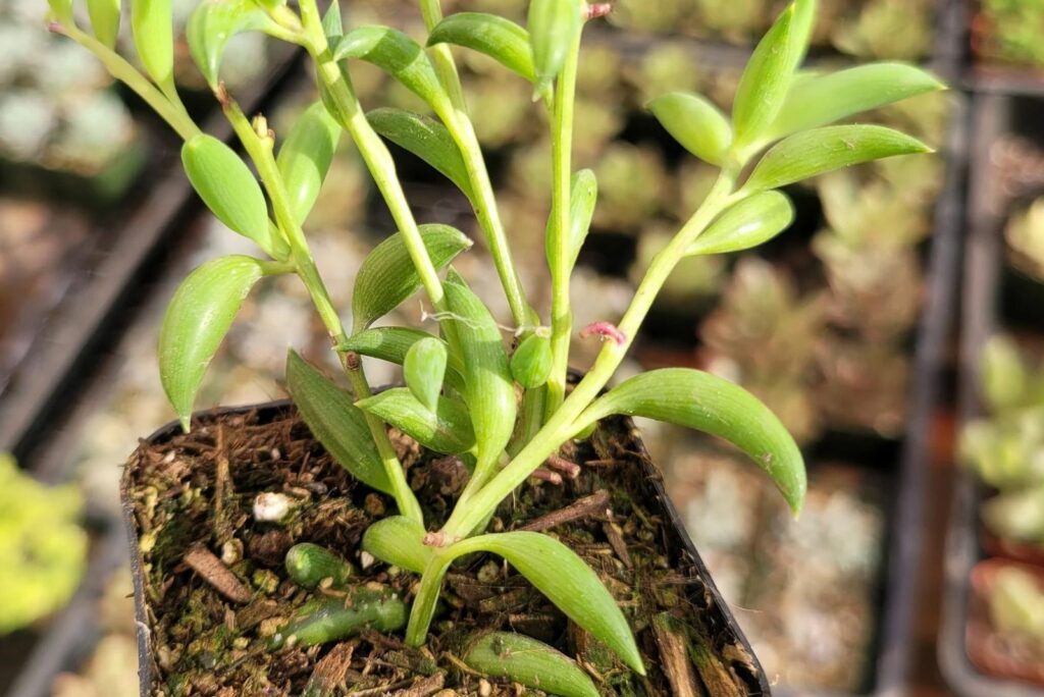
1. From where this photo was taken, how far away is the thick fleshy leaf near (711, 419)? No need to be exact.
About 16 centimeters
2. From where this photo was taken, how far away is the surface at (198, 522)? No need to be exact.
About 19 centimeters
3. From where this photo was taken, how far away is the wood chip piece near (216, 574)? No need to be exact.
About 18 centimeters
